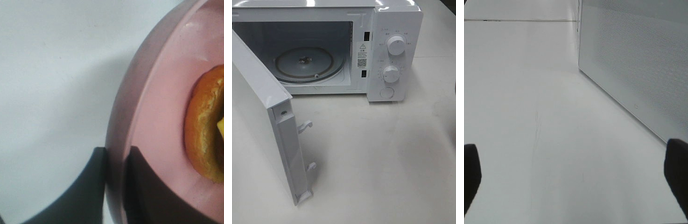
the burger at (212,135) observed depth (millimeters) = 166
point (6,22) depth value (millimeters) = 239
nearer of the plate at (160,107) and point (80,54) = plate at (160,107)
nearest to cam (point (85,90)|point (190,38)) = point (190,38)
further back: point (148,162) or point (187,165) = point (187,165)
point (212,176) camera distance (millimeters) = 173
